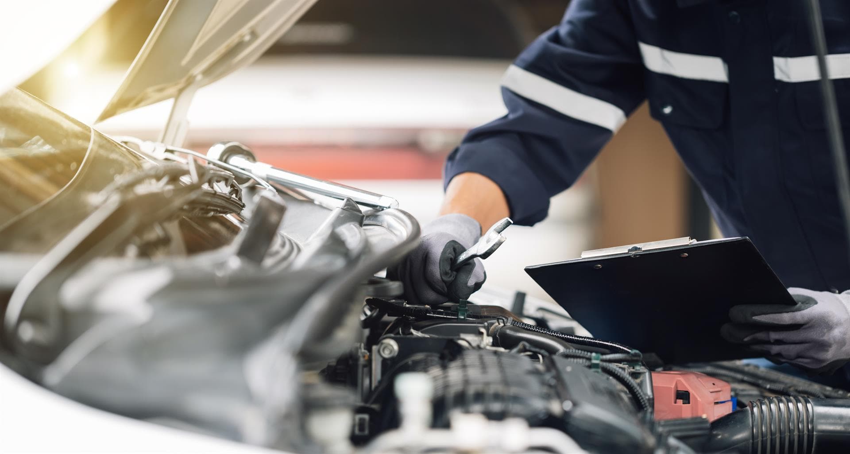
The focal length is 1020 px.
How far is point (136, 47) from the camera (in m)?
1.165
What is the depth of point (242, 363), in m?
0.762
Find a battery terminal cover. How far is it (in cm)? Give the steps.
Position in the image: (690, 395)
Edge pixels: (653, 391), (731, 401)
Apparent size = sqrt((731 - 653)**2 + (401 - 391)**2) = 79 px
True size ~ 7.8 cm
Depth = focal length * true size / apparent size = 1020 * 7.8 / 79 = 100.7 cm
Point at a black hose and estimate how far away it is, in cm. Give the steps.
Position in the image: (577, 338)
Edge pixels: (509, 321), (638, 352)
Apparent size = sqrt((638 - 509)**2 + (352 - 321)**2) = 133 px
True size ~ 13.4 cm
Depth = focal length * true size / apparent size = 1020 * 13.4 / 133 = 102.8 cm
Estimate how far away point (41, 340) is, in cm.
79.2
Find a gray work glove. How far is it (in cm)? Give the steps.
Position in the image: (438, 261)
Edge pixels: (412, 304), (473, 219)
Apparent size = sqrt((473 - 412)**2 + (304 - 219)**2) = 105 px
True size ~ 11.5 cm
Depth = focal length * true size / apparent size = 1020 * 11.5 / 105 = 111.7 cm
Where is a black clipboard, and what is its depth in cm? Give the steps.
Position in the image: (666, 296)
Edge pixels: (525, 270), (793, 298)
Apparent size = sqrt((793 - 525)**2 + (298 - 270)**2) = 269 px
True size ~ 27.5 cm
Depth = focal length * true size / apparent size = 1020 * 27.5 / 269 = 104.3 cm
